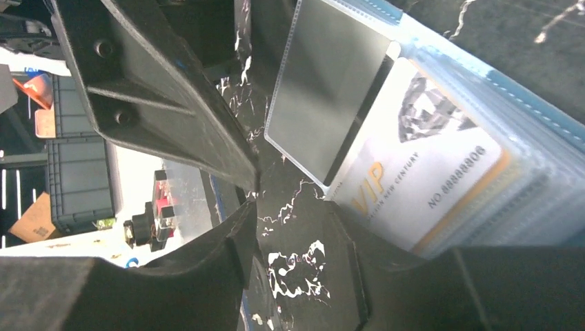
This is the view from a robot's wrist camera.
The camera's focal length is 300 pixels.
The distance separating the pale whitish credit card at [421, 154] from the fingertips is 7 centimeters.
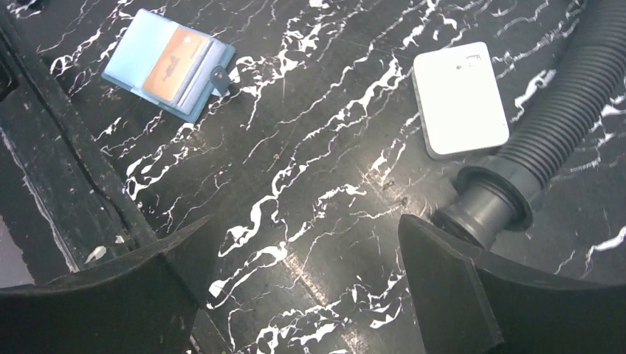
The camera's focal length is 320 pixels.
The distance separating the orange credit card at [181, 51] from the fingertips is 32 centimeters.
